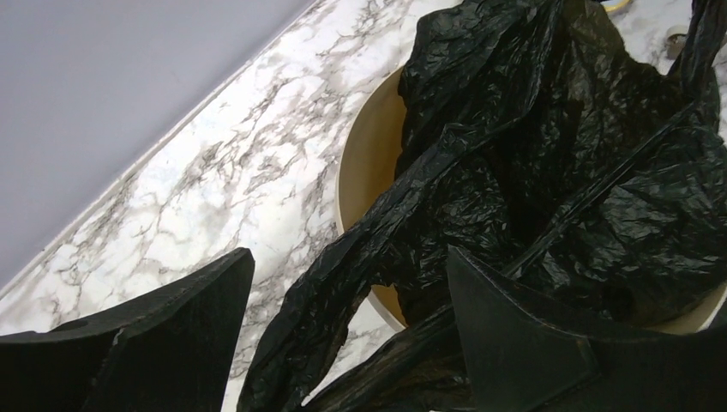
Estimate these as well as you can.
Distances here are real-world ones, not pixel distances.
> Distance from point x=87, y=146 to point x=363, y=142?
45.8 cm.
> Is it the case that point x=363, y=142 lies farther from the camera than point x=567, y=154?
Yes.
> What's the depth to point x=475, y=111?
21.3 cm.
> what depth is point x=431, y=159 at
18.9 cm.
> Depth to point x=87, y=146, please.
50.4 cm.
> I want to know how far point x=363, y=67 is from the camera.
58.0 cm.
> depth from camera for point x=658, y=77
21.1 cm.
